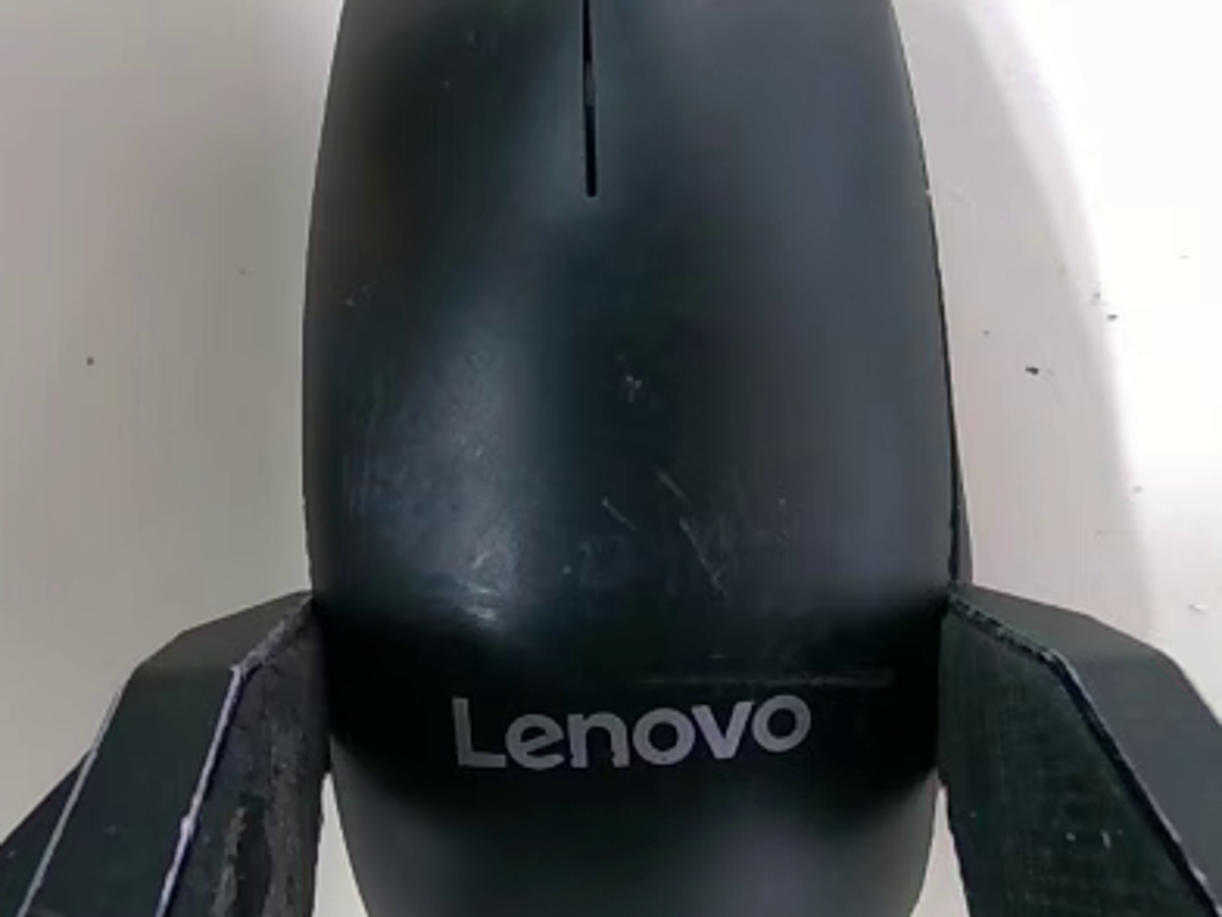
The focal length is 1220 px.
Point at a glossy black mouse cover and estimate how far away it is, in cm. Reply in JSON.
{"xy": [637, 509], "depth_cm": 8.6}
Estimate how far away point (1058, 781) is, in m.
0.071
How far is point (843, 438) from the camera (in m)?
0.089
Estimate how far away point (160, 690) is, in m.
0.073
